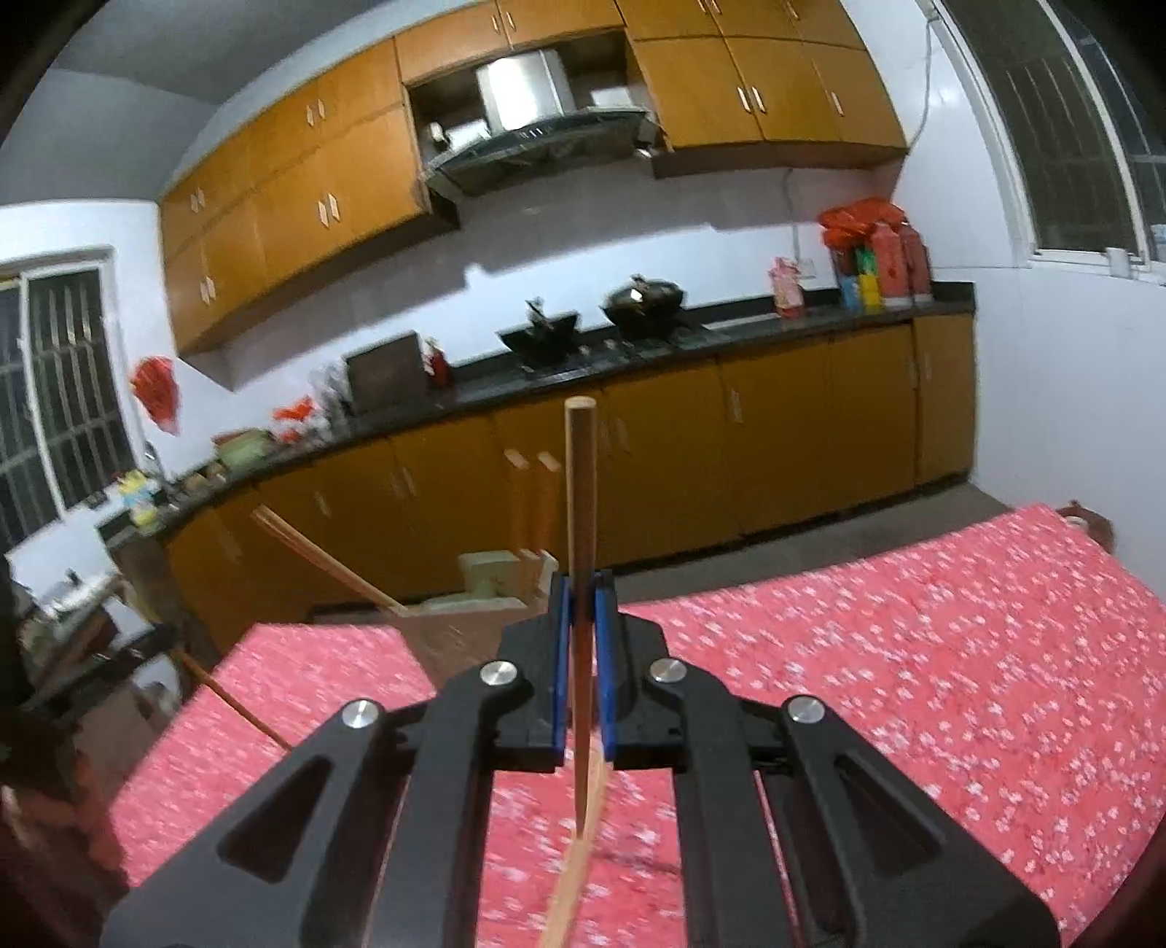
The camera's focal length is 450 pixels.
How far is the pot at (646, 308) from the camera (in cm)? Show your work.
Real span ≈ 26.1 cm
Opposite edges: (606, 300), (676, 318)
Span in pixels = sqrt((676 - 606)^2 + (318 - 300)^2) = 72 px
Depth = focal length * real span / span in pixels = 450 * 26.1 / 72 = 163.1 cm
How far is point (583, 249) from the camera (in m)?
1.749
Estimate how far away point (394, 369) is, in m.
1.902
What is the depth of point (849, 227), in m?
1.445
